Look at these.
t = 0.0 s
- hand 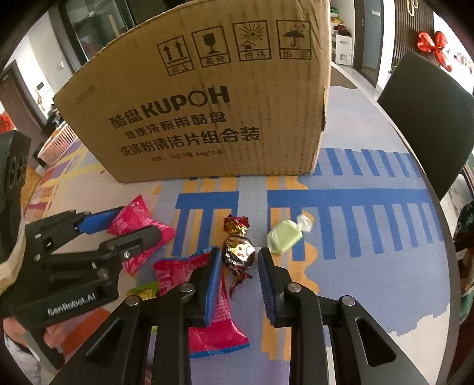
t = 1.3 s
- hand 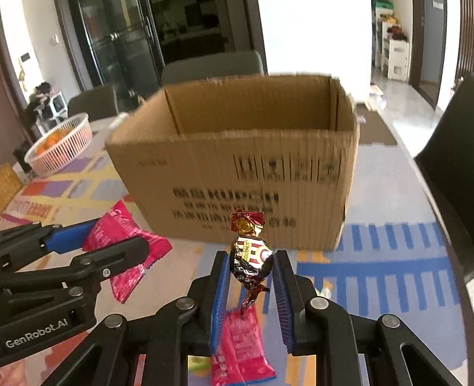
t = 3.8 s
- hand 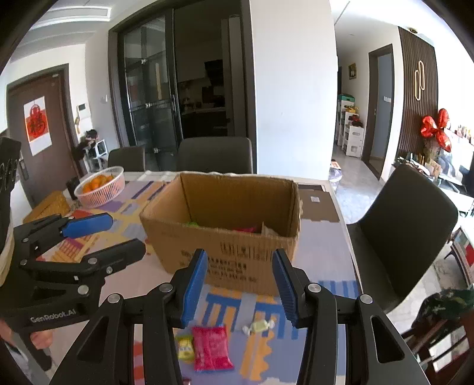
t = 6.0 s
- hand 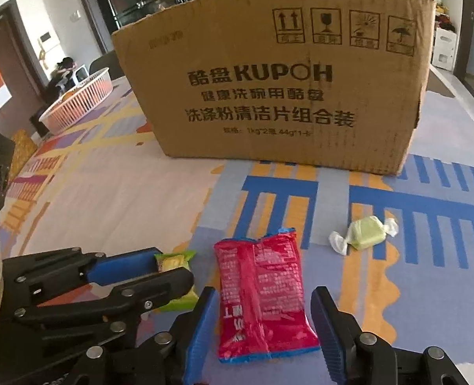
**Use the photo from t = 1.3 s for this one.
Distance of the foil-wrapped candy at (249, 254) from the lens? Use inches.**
4 inches.

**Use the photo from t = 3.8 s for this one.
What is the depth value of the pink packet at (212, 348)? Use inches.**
Around 8 inches.

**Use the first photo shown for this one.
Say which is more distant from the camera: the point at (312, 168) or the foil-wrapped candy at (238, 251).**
The point at (312, 168), I'd say.

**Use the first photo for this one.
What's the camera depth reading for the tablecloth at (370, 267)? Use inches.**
Roughly 4 inches.

